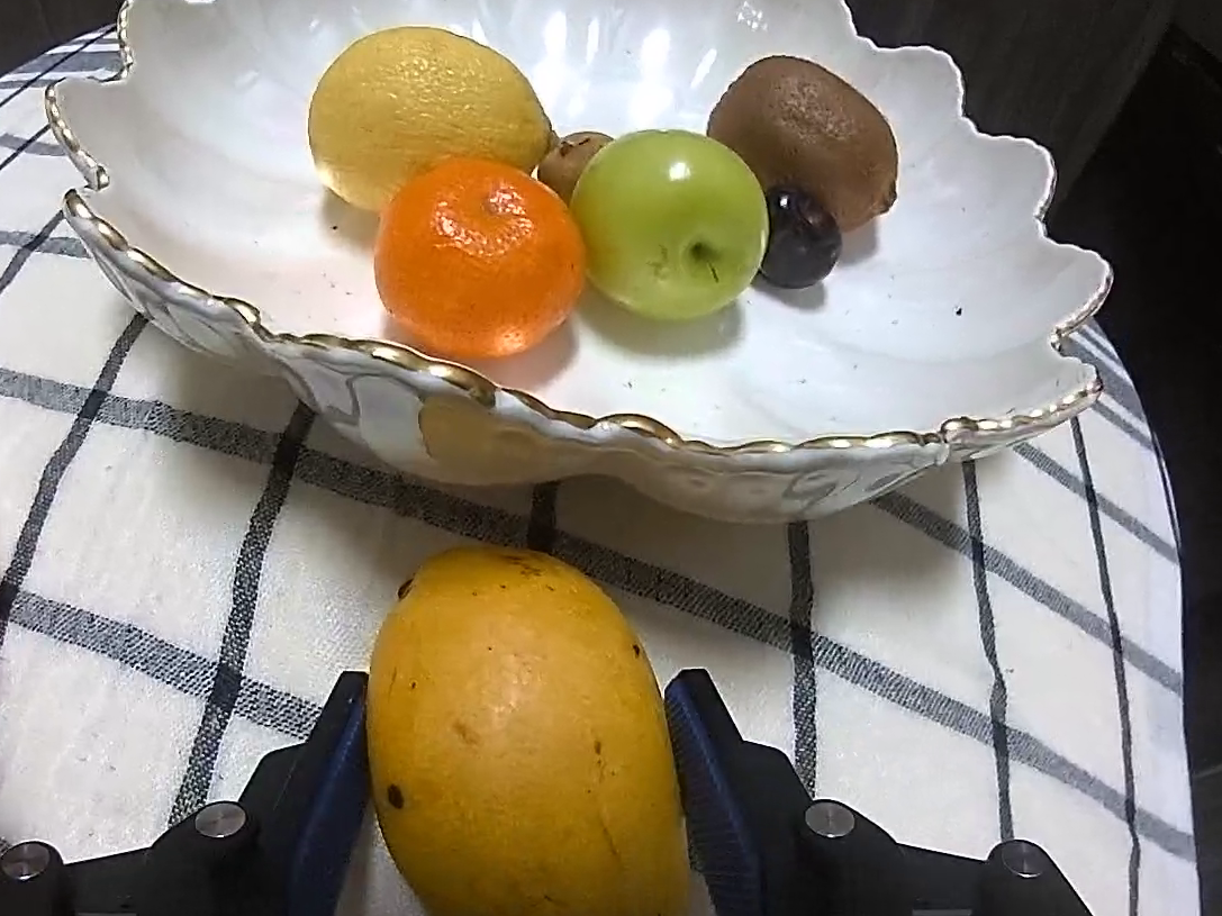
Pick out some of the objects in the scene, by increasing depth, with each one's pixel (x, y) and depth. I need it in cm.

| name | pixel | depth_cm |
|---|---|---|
| yellow lemon | [397, 103] | 13.8 |
| green apple | [673, 225] | 14.0 |
| brown kiwi | [795, 121] | 16.6 |
| dark purple fruit | [804, 243] | 16.8 |
| small brown fruit | [564, 163] | 16.9 |

